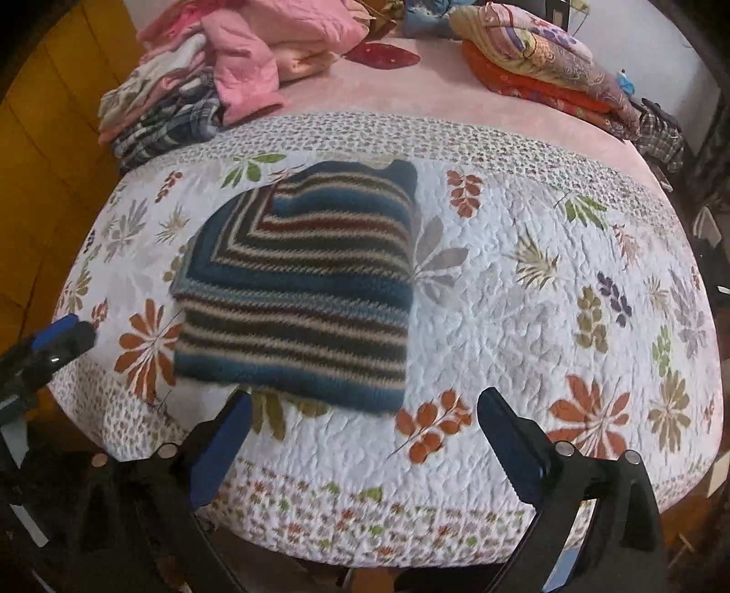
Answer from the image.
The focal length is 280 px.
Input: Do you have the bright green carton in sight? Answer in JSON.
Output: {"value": false}
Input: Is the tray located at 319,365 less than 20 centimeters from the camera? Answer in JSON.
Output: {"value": null}
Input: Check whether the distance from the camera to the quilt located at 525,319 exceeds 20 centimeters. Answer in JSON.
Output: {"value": true}
